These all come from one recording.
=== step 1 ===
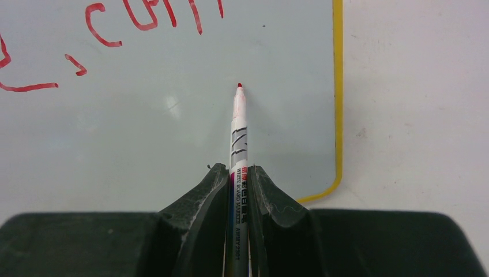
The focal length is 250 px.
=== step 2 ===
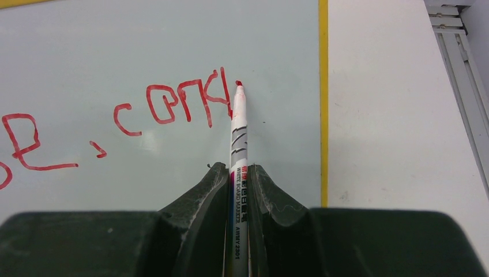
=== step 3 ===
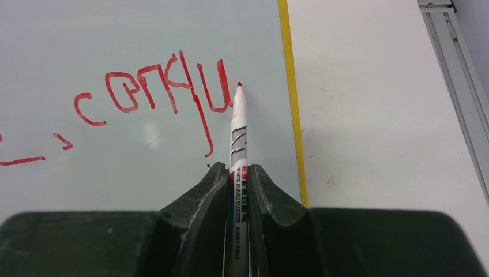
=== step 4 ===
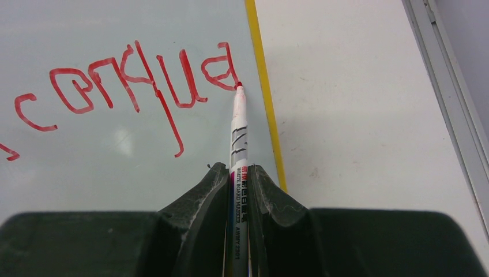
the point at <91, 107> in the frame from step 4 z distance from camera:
15.4 cm
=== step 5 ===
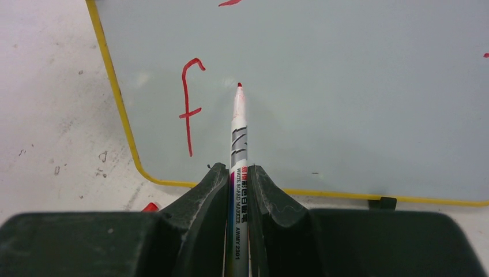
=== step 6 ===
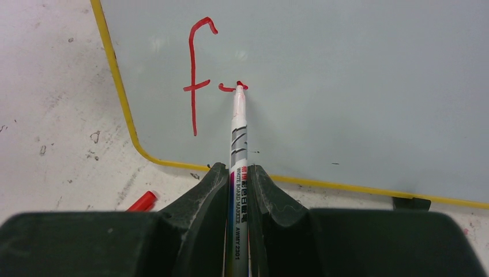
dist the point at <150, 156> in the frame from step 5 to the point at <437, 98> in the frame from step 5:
24.1 cm
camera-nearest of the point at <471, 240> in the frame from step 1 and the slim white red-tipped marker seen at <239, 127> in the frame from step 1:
The slim white red-tipped marker seen at <239, 127> in the frame from step 1
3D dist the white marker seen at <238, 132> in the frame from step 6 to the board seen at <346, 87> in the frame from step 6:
7.7 cm
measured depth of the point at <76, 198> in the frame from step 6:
25.2 cm
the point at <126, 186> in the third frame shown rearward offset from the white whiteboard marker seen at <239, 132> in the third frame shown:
5.8 cm
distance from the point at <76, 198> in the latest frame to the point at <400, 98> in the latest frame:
29.9 cm
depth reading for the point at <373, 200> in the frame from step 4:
29.5 cm
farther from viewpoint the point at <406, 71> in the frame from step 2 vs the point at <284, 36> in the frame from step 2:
The point at <406, 71> in the frame from step 2
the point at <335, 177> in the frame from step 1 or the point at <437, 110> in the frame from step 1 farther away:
The point at <437, 110> in the frame from step 1
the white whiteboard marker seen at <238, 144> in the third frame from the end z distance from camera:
13.7 cm
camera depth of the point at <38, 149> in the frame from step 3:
17.4 cm
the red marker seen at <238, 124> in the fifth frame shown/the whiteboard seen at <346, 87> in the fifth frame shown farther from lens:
The whiteboard
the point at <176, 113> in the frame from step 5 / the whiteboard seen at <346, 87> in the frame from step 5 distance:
13.6 cm
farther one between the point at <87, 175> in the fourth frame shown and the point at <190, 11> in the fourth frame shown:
The point at <87, 175> in the fourth frame shown
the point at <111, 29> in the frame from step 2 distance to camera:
14.6 cm
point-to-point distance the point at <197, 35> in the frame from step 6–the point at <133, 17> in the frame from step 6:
4.0 cm
